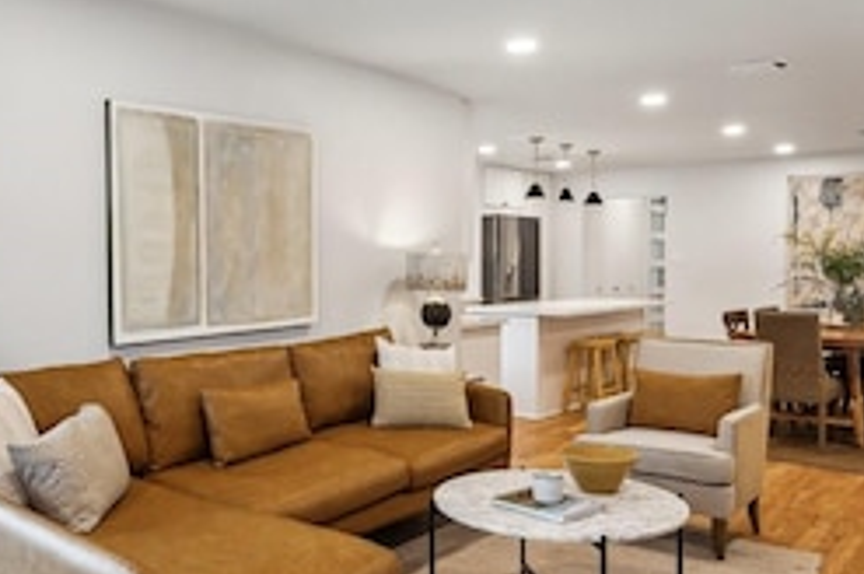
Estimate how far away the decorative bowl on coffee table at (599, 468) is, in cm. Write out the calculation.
Edges: (565, 460), (634, 460)
Real span ≈ 24.7 cm
Span in the image = 634 - 565 = 69 px
Focal length ≈ 880 px
Depth = focal length · real span / span in the image = 880 · 24.7 / 69 = 315.0 cm
